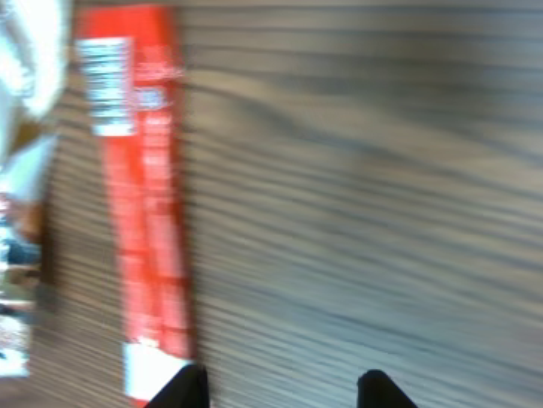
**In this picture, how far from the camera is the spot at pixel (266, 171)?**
about 6.5 in

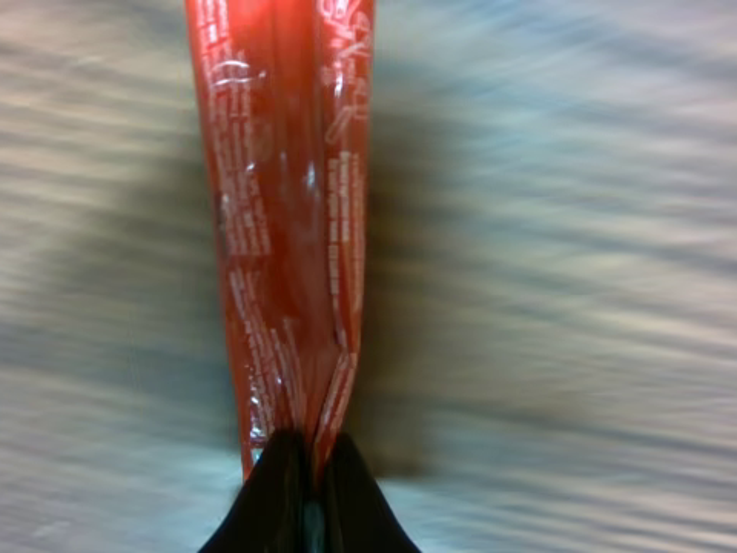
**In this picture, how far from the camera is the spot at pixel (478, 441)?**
about 3.9 in

